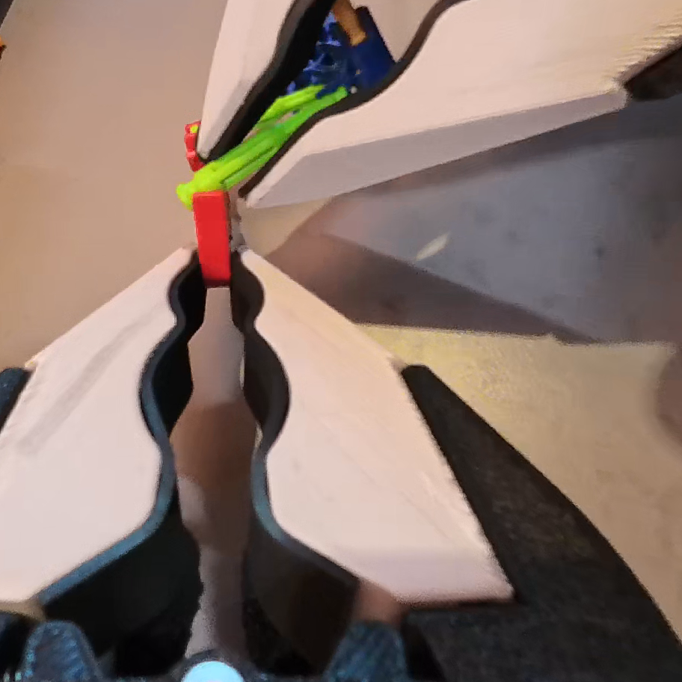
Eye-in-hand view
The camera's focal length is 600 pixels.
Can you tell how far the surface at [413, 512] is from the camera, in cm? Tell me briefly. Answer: Roughly 7.6cm.
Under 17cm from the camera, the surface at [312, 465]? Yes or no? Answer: yes
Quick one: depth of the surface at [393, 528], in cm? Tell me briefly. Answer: 7.4cm.
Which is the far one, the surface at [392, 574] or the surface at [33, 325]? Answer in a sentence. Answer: The surface at [33, 325] is farther.
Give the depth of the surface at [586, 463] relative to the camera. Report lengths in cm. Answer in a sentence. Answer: It's about 14.1cm away.
